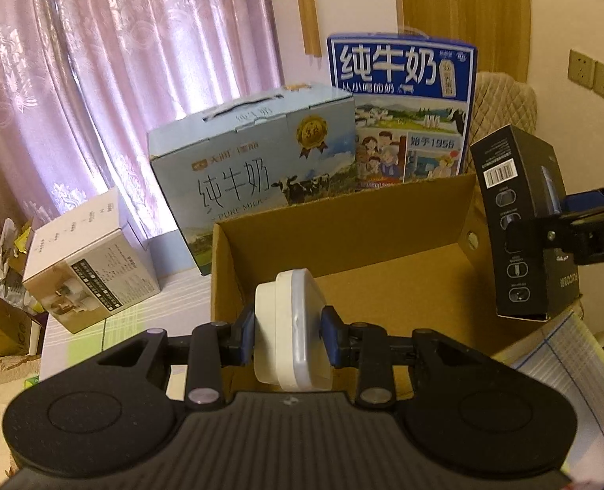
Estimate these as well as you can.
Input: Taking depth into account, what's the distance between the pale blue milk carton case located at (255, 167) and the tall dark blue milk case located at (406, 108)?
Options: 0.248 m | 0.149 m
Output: 0.248 m
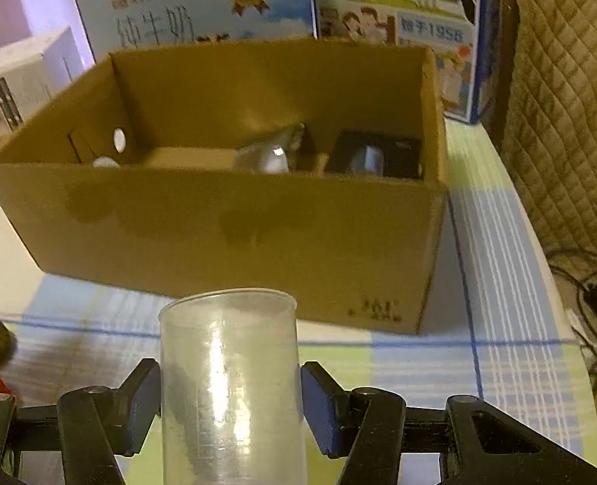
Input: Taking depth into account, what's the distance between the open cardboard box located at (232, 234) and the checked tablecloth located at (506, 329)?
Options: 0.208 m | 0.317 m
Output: 0.208 m
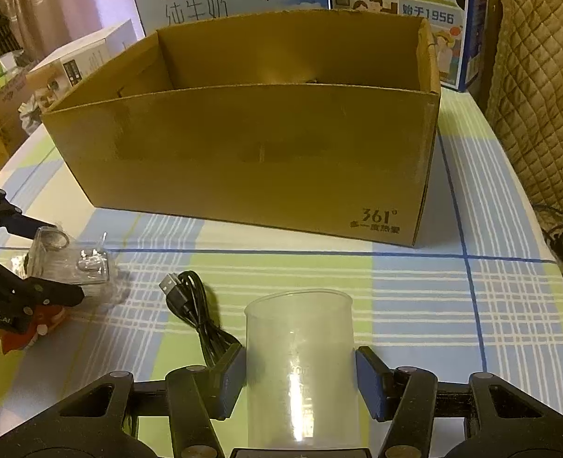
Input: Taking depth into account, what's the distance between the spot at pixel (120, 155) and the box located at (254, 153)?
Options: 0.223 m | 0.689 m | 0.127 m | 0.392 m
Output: 0.127 m
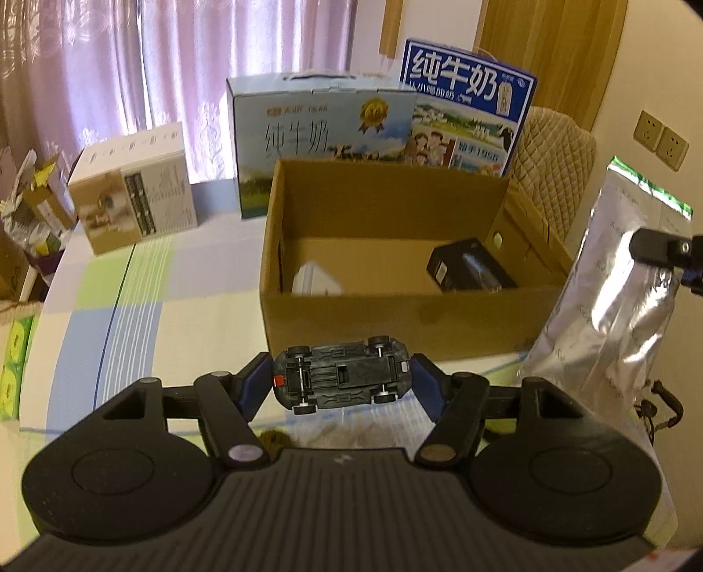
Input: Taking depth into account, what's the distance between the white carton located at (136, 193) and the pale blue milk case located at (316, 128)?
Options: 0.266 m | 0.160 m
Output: 0.266 m
